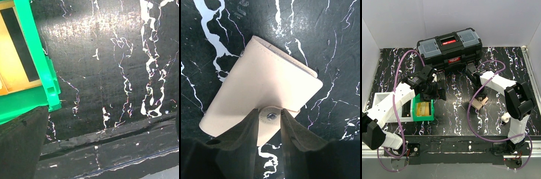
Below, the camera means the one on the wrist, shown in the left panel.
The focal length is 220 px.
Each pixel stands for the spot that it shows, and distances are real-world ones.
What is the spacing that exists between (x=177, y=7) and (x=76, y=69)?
0.158 metres

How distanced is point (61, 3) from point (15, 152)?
0.620 ft

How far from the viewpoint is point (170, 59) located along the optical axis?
31.4 cm

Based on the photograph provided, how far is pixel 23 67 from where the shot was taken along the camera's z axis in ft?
0.851

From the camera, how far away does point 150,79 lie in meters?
0.325

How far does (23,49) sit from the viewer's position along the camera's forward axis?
0.817 ft

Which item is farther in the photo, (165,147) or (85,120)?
(165,147)

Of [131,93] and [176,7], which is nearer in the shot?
[176,7]

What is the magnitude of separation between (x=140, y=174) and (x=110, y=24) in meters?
0.310

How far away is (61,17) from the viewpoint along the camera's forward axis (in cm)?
25.5

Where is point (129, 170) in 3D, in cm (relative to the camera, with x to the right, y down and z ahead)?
(8.0, 15.9, 42.1)

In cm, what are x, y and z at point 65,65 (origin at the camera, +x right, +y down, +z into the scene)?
(-3.0, -3.1, 28.6)

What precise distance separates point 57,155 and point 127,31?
0.228 m

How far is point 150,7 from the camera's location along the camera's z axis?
269 millimetres

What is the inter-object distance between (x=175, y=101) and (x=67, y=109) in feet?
0.597

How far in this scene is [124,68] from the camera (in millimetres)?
306

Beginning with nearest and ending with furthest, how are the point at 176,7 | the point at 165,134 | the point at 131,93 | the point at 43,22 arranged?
the point at 43,22 < the point at 176,7 < the point at 131,93 < the point at 165,134

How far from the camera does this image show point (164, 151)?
41.9cm

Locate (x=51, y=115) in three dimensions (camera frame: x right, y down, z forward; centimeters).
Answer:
(-5.4, 3.8, 32.0)

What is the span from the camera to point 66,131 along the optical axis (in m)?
0.340

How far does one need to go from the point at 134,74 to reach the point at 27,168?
0.225 m

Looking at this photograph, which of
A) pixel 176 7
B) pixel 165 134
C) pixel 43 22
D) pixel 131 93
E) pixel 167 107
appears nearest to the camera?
pixel 43 22

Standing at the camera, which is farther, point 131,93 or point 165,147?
point 165,147
